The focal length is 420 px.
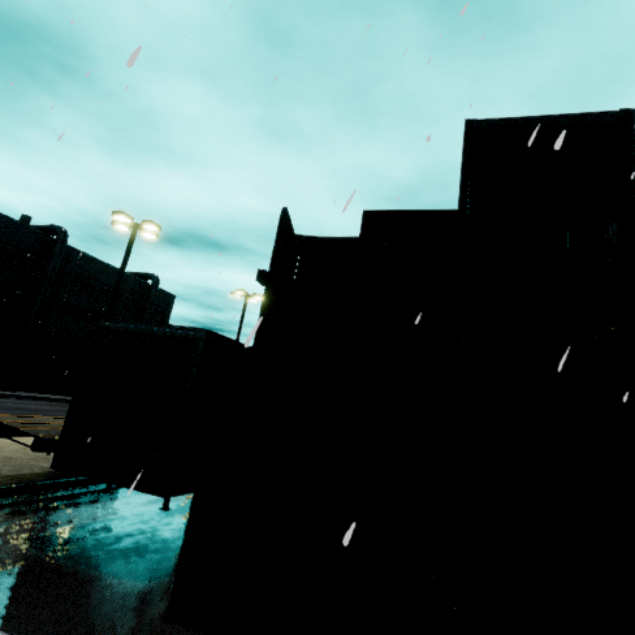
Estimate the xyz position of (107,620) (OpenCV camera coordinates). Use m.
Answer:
(-2.69, 3.86, 5.79)

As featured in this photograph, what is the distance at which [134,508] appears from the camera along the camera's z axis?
35.5 feet

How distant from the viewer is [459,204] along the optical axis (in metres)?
6.57

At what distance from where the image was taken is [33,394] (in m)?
39.8

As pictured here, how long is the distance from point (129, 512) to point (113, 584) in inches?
156

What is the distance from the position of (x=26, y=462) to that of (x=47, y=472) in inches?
54.9

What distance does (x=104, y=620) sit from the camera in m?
5.78

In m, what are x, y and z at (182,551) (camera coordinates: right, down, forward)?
(-1.86, 3.21, 6.14)

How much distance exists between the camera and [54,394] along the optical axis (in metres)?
44.4

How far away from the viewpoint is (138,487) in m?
7.37

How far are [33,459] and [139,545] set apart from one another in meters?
6.93

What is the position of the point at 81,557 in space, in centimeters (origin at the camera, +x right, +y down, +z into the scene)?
(-397, 401, 755)

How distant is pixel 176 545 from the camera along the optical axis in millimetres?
8709

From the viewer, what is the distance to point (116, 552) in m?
7.97

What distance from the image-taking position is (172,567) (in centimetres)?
765
